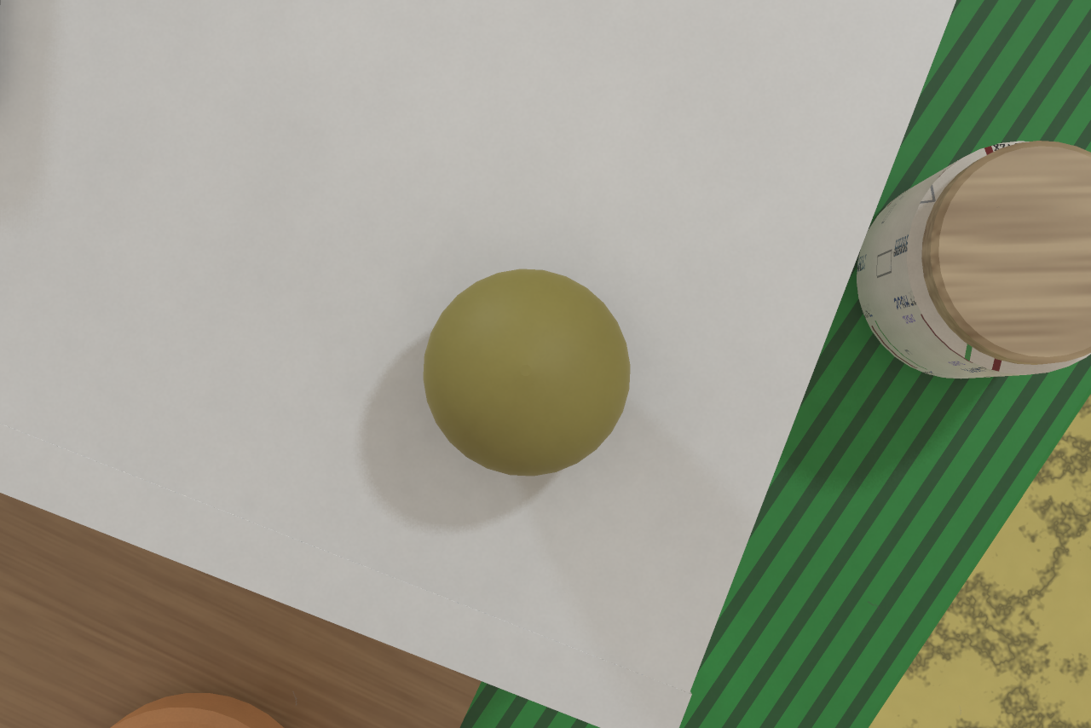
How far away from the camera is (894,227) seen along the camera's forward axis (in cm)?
51.4

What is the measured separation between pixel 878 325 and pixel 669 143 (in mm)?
253

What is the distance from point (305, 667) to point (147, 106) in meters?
0.299

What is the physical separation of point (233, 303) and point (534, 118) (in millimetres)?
73

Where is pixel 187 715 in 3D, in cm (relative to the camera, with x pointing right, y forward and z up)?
(-12.4, 53.4, -12.2)

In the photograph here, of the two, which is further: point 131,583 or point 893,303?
point 131,583

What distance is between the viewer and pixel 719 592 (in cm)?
31.6

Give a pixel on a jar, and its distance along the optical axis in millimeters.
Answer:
[985, 264], 467 millimeters

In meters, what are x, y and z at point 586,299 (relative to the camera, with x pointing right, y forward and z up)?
(0.008, 0.288, 0.012)

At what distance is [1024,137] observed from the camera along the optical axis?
1.880ft

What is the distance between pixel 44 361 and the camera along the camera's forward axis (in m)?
0.317

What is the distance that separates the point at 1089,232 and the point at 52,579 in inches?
14.98

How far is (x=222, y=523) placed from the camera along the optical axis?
1.035 feet

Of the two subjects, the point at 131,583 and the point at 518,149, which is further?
the point at 131,583

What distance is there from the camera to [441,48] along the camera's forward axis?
318 mm

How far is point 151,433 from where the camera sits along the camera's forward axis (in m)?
0.316

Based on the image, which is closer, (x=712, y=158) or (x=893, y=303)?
(x=712, y=158)

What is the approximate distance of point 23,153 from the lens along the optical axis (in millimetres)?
318
